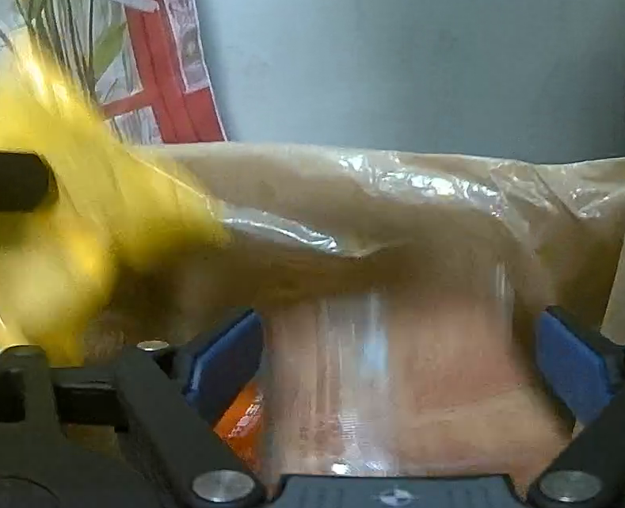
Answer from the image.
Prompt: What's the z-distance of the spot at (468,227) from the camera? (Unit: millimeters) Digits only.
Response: 233

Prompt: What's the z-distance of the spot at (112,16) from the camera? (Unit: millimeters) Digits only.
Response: 622

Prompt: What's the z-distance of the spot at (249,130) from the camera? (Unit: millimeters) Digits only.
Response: 1116

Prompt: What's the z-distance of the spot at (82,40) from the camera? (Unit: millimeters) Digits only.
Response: 603

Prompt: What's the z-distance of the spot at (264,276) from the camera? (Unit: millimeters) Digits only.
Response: 281

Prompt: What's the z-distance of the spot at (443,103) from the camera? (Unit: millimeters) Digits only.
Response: 1180

